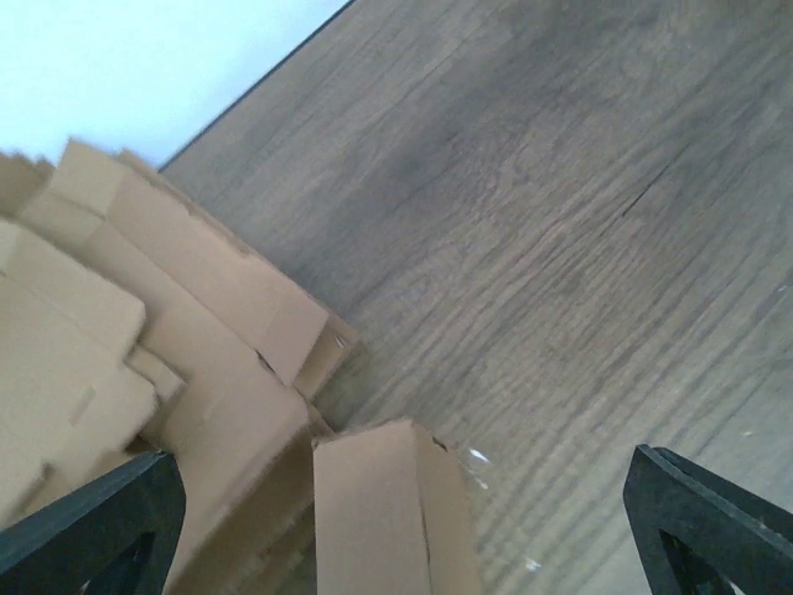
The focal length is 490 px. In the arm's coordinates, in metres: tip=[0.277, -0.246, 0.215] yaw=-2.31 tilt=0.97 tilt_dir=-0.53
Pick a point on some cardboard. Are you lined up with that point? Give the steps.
Cardboard: at (394, 533)
Where the gripper would land if it went straight down: (514, 536)
Error right in the picture ~ -0.038 m
Error up in the picture ~ -0.003 m
Picture right, in the arm's axes = (cos(yaw), sin(yaw)) = (cos(-2.31), sin(-2.31)) = (-0.674, -0.739)
Picture up, in the arm's axes = (-sin(yaw), cos(yaw)) = (0.739, -0.674)
Move = error right * picture right + error up * picture up = -0.038 * (-0.674, -0.739) + (-0.003) * (0.739, -0.674) = (0.023, 0.030) m
New position = tip + move = (0.277, -0.246) + (0.023, 0.030) = (0.300, -0.216) m
Distance to move = sqrt(0.023**2 + 0.030**2) = 0.038 m
Lined up (within 0.02 m)? 0.038 >= 0.02, so no
